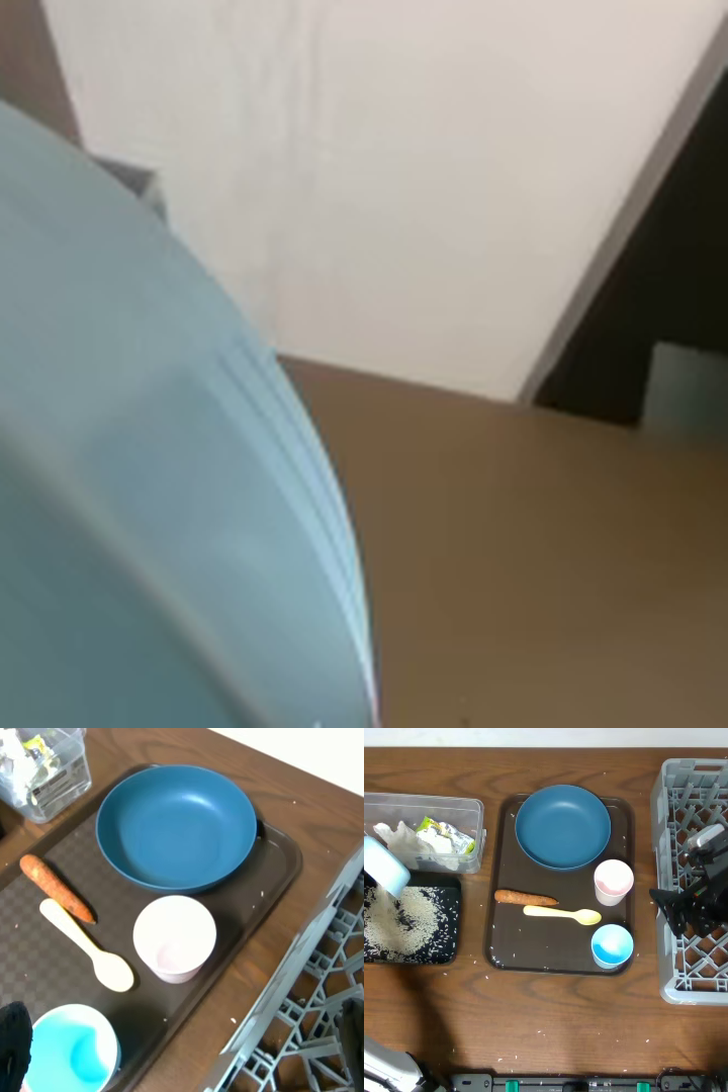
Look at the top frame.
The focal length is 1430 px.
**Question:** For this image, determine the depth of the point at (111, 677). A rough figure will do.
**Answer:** 133 millimetres

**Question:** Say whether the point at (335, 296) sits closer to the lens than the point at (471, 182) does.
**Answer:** No

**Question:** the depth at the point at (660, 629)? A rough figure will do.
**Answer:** 1241 millimetres

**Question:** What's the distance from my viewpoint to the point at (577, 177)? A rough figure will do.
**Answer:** 872 millimetres

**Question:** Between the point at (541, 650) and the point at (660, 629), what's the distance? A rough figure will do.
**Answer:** 106 millimetres

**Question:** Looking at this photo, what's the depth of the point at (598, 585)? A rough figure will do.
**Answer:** 1250 millimetres

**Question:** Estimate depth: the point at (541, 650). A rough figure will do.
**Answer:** 1229 millimetres

